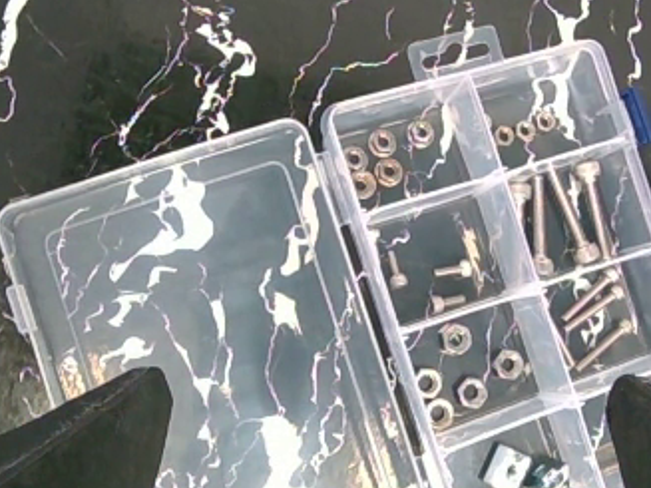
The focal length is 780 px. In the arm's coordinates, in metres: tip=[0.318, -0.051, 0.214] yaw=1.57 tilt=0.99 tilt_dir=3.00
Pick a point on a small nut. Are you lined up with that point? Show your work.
Small nut: at (381, 142)
Going straight down, the gripper lands at: (297, 383)
Error right in the image ≈ 0.035 m
Error up in the image ≈ 0.112 m
Image right, in the arm's axes = (cos(yaw), sin(yaw)) = (cos(1.57), sin(1.57)) = (0.001, 1.000)
Image up, in the arm's axes = (-sin(yaw), cos(yaw)) = (-1.000, 0.001)
Move = error right * image right + error up * image up = 0.035 * (0.001, 1.000) + 0.112 * (-1.000, 0.001) = (-0.112, 0.035) m
Target = tip + move = (0.318, -0.051) + (-0.112, 0.035) = (0.206, -0.016) m
Length of the move = sqrt((-0.112)^2 + 0.035^2) = 0.117 m
Lined up (within 0.02 m)? 0.117 >= 0.02, so no
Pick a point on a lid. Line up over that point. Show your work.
Lid: at (194, 261)
Going straight down, the gripper lands at: (297, 383)
Error right in the image ≈ -0.047 m
Error up in the image ≈ 0.053 m
Image right, in the arm's axes = (cos(yaw), sin(yaw)) = (cos(1.57), sin(1.57)) = (0.001, 1.000)
Image up, in the arm's axes = (-sin(yaw), cos(yaw)) = (-1.000, 0.001)
Move = error right * image right + error up * image up = -0.047 * (0.001, 1.000) + 0.053 * (-1.000, 0.001) = (-0.053, -0.047) m
Target = tip + move = (0.318, -0.051) + (-0.053, -0.047) = (0.265, -0.098) m
Length of the move = sqrt((-0.053)^2 + (-0.047)^2) = 0.071 m
Lined up already (within 0.02 m)? 0.071 >= 0.02, so no
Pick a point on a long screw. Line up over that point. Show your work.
Long screw: at (584, 251)
Going straight down, the gripper lands at: (297, 383)
Error right in the image ≈ 0.132 m
Error up in the image ≈ 0.064 m
Image right, in the arm's axes = (cos(yaw), sin(yaw)) = (cos(1.57), sin(1.57)) = (0.001, 1.000)
Image up, in the arm's axes = (-sin(yaw), cos(yaw)) = (-1.000, 0.001)
Move = error right * image right + error up * image up = 0.132 * (0.001, 1.000) + 0.064 * (-1.000, 0.001) = (-0.064, 0.132) m
Target = tip + move = (0.318, -0.051) + (-0.064, 0.132) = (0.254, 0.081) m
Length of the move = sqrt((-0.064)^2 + 0.132^2) = 0.147 m
Lined up already (within 0.02 m)? 0.147 >= 0.02, so no
